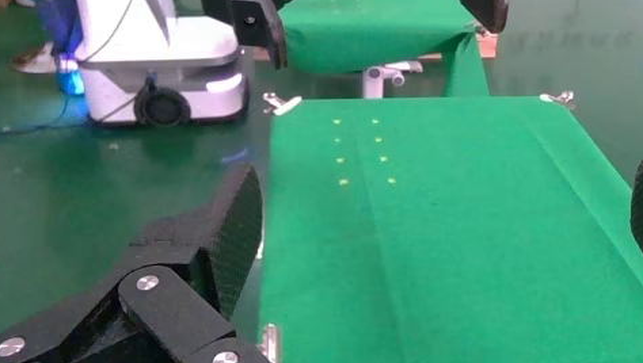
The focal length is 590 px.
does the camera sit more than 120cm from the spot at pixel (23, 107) yes
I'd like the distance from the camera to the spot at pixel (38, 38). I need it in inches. About 113.3in from the camera.
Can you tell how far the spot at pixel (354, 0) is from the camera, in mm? That's 1628mm.
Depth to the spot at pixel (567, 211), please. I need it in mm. That's 843mm.
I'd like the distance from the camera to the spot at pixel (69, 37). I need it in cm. I'd say 256.3cm.
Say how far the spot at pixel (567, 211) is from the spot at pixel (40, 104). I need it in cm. I get 208.6cm.
